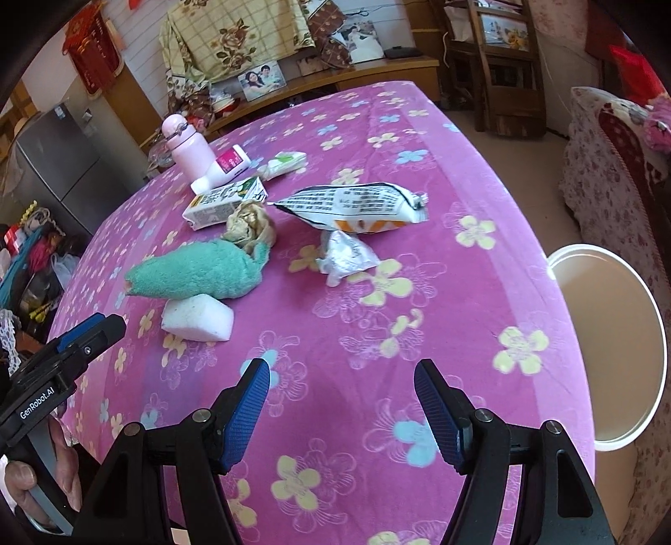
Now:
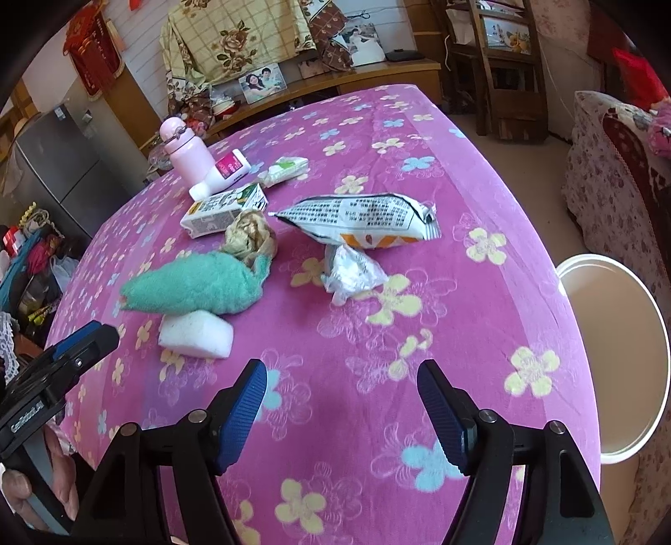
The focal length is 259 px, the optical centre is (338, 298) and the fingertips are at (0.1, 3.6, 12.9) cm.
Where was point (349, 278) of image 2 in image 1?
[342, 260]
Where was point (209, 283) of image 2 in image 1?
[211, 268]
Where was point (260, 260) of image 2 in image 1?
[259, 247]
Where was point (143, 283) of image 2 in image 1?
[148, 268]
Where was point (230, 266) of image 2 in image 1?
[231, 252]
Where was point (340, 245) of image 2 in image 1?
[335, 230]
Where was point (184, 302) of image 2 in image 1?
[186, 287]
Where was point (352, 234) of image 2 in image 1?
[345, 220]
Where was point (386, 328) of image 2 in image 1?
[379, 308]
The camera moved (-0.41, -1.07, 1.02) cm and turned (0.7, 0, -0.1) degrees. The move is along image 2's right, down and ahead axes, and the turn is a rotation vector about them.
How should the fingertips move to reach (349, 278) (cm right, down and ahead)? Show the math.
In image 1: (342, 260)
Lens distortion: small
Without the rotation = (342, 260) rotated by (-0.7, 0, 0.1) degrees = (342, 263)
Disparity in y = 263 − 278 = -15 px
Pixels from centre = 263 − 298 = -35 px
Depth = (focal length × move down − pixels from centre × move ahead) / disparity = (259 × (-1.07) − (-35) × 1.02) / (-15) = (-277.13 − (-35.7)) / (-15) = -241.43 / (-15) = 16.1 cm
Right of the camera = (x − centre x) × depth / focal length = (349 − 338) × 16.1 / 259 = 0.7 cm
Down from the camera = (y − centre y) × depth / focal length = (278 − 298) × 16.1 / 259 = -1.2 cm
From the fingertips = (right, down, depth) − fingertips = (0.7, -1.2, 16.1) − (0.1, 3.6, 12.9) = (0.6, -4.8, 3.2) cm
If I closed now, would that point be between the fingertips? no
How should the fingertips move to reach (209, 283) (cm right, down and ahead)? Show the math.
In image 1: (211, 268)
Lens distortion: too large to triangulate
Estimated depth ≈ 17.9 cm
Right of the camera ≈ -9.8 cm
Down from the camera ≈ -1.1 cm
From the fingertips = (right, down, depth) − fingertips = (-9.8, -1.1, 17.9) − (0.1, 3.6, 12.9) = (-9.9, -4.7, 5.0) cm
If I closed now, would that point be between the fingertips? no
